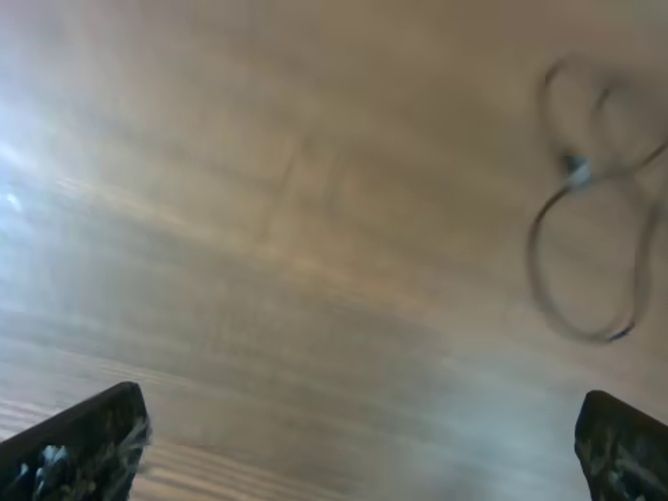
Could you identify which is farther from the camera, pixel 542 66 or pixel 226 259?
pixel 542 66

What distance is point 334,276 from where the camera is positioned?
32.3 cm

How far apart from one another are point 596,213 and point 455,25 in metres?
0.212

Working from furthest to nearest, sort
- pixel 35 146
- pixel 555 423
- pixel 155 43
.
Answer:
pixel 555 423 > pixel 155 43 > pixel 35 146

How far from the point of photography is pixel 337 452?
0.304 m

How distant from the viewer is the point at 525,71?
0.400m

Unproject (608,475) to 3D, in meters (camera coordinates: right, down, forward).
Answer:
(0.052, 0.043, 0.081)

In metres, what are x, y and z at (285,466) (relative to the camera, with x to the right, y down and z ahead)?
(-0.031, 0.140, 0.294)

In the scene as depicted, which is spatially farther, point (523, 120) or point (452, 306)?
point (523, 120)

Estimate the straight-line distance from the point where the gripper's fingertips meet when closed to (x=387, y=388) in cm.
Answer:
23.6

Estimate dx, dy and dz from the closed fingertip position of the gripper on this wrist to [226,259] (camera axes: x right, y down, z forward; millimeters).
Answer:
(-77, -28, 210)

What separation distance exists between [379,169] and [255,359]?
16.5cm

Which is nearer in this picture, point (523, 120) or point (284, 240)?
point (284, 240)

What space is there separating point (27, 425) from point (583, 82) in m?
0.512

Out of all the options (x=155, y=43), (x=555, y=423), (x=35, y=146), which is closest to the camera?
(x=35, y=146)

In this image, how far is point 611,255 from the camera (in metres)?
0.395

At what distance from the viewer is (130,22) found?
12.31 inches

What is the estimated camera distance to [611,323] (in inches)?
15.10

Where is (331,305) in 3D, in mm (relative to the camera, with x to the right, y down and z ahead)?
(-1, 39, 319)

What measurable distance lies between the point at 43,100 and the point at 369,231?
0.224 meters

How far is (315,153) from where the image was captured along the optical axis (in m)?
0.333

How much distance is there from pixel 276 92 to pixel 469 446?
298 millimetres

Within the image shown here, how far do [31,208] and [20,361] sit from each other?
8.9 centimetres

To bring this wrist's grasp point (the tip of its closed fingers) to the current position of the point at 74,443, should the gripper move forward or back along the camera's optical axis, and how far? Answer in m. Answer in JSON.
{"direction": "back", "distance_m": 0.019}

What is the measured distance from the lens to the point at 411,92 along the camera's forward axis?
0.364 meters

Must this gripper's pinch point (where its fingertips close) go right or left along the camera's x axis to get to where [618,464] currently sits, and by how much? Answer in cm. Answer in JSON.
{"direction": "right", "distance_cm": 4.5}

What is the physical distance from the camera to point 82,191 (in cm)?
28.9
